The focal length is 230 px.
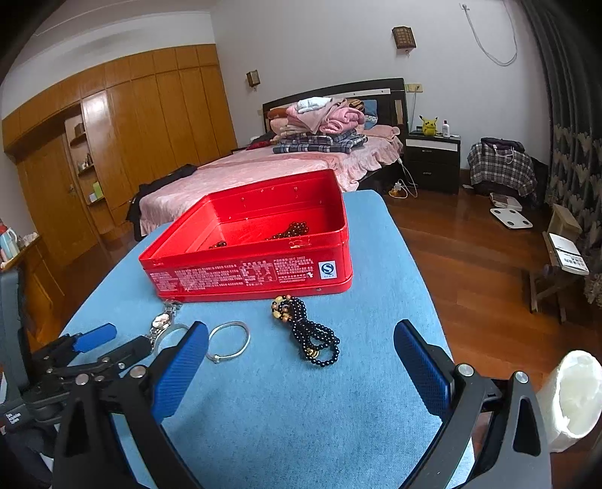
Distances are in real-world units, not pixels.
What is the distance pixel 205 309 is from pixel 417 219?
4.670 feet

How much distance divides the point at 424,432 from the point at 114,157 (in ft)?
11.203

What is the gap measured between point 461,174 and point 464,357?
1803 millimetres

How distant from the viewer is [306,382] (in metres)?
0.151

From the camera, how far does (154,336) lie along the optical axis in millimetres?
204

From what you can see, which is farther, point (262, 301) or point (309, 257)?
point (262, 301)

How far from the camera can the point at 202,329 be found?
102 mm

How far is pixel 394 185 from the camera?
1747 millimetres

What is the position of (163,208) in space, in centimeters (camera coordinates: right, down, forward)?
(-71.6, -25.0, 103.3)

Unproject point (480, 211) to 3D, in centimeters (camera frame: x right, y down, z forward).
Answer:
(130.2, -32.4, 128.5)

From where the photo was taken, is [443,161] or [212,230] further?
[443,161]

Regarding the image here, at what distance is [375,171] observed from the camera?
4.864 feet

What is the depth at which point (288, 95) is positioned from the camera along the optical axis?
2410 mm

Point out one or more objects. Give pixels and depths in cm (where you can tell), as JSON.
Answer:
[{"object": "wooden floor", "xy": [470, 240], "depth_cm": 104.6}, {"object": "open red tin box", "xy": [248, 276], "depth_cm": 21.8}, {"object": "white paper roll", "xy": [572, 398]}, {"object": "oval silver bangle", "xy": [229, 340]}, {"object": "black bead necklace", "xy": [310, 333]}, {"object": "blue-covered table", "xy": [376, 263], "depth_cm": 25.0}]

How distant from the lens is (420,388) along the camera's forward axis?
0.072 meters

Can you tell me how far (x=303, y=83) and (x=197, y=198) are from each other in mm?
2302

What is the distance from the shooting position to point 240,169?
122.6 cm

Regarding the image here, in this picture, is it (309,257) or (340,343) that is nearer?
(340,343)
